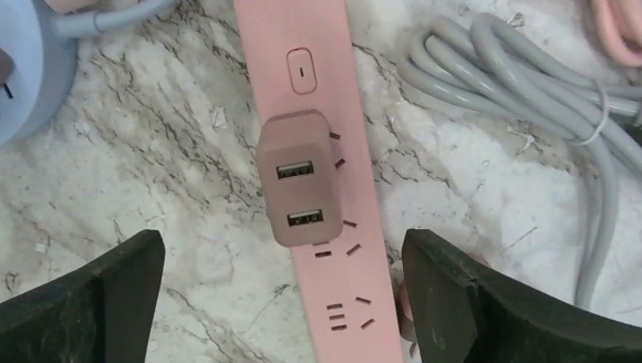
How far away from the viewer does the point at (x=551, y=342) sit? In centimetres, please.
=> about 6.5 centimetres
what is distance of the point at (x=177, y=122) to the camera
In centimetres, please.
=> about 23.2 centimetres
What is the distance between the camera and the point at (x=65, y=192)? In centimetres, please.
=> about 24.2 centimetres
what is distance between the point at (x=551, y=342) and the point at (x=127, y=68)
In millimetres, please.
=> about 213 millimetres
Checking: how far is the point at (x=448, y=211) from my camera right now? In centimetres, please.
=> about 25.0 centimetres
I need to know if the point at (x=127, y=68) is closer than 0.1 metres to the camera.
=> no
